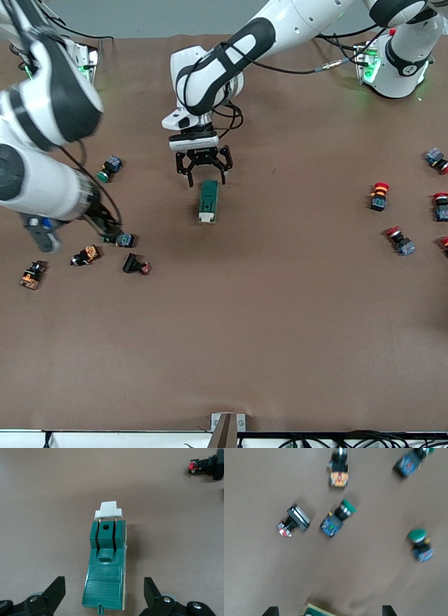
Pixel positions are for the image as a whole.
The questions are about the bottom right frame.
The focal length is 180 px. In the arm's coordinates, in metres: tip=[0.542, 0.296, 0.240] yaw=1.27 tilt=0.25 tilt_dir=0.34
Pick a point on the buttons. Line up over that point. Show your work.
Buttons: pixel (337, 519)
Spot straight below the gripper: (320, 539)
Offset right in the picture ≈ 0.036 m
Offset up in the picture ≈ 0.048 m
Picture right, in the arm's axes = (cos(yaw), sin(yaw)) = (cos(1.27), sin(1.27)) = (0.296, 0.955)
Picture up, in the arm's axes = (-sin(yaw), cos(yaw)) = (-0.955, 0.296)
Move = offset right × picture right + offset up × picture up = 0.036 × (0.296, 0.955) + 0.048 × (-0.955, 0.296) = (-0.035, 0.049) m
Goal = tip + move = (0.542, 0.296) + (-0.035, 0.049) = (0.507, 0.345) m
Length of the move = √((-0.035)² + 0.049²) = 0.060 m
Lined up before the move (within 0.02 m)? 0.060 ≥ 0.02, so no
